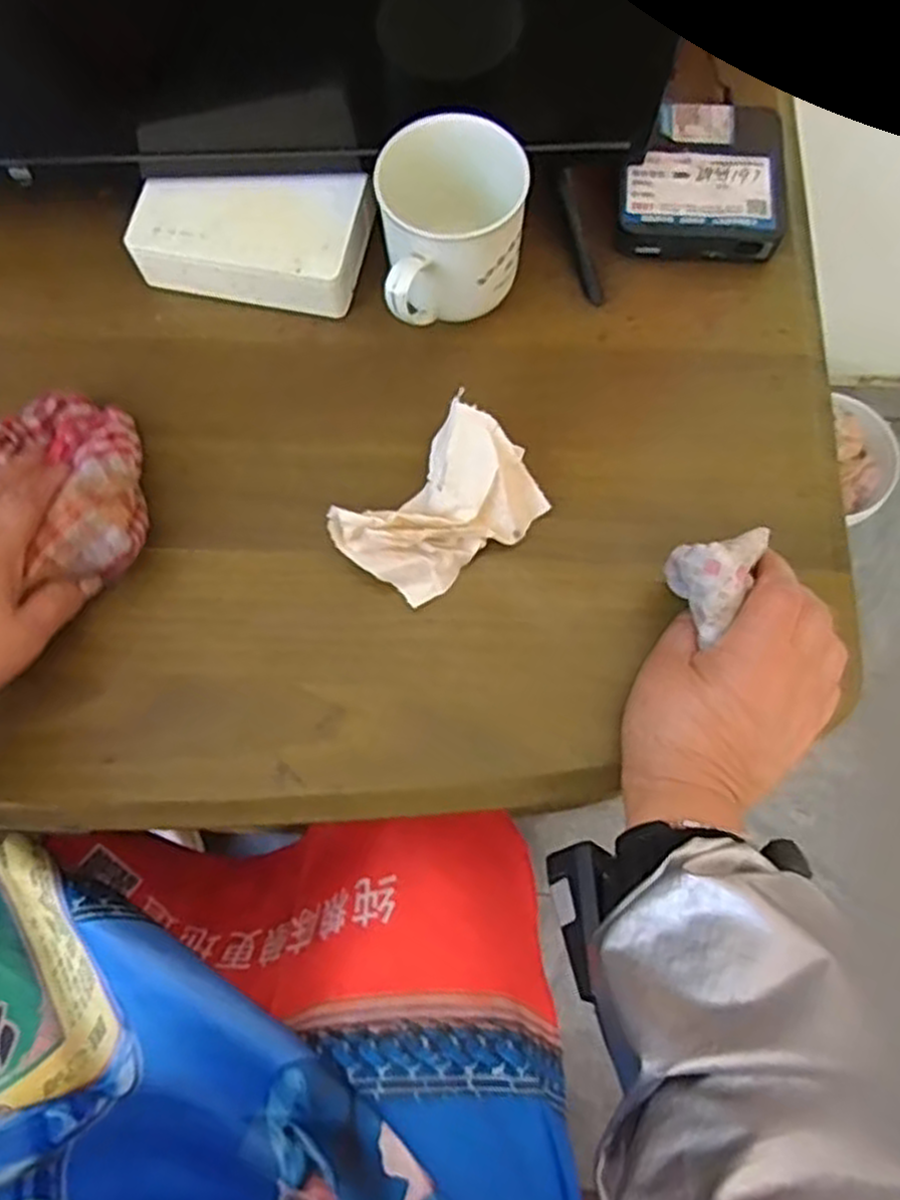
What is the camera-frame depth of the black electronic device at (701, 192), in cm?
49.5
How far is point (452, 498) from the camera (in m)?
0.41
